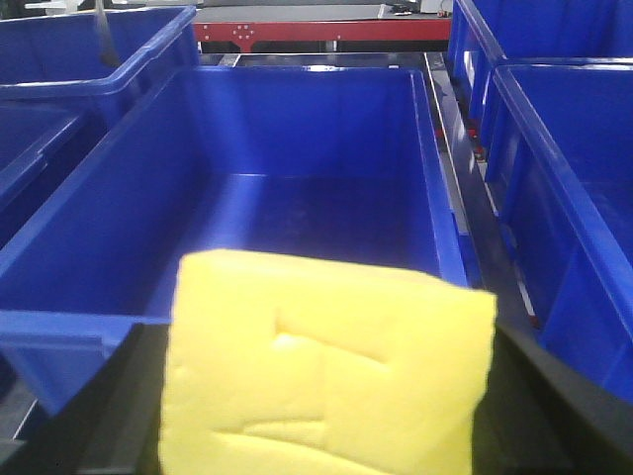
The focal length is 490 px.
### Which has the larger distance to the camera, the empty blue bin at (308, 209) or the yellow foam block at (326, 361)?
The empty blue bin.

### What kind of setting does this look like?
A storage rack with rows of blue bins

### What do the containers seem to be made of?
Smooth, shiny plastic

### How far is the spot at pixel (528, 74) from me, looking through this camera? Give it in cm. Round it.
63 centimeters.

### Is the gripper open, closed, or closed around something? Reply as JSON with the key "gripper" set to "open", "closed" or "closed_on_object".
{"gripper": "closed_on_object"}

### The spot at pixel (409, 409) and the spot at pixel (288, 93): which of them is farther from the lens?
The spot at pixel (288, 93).

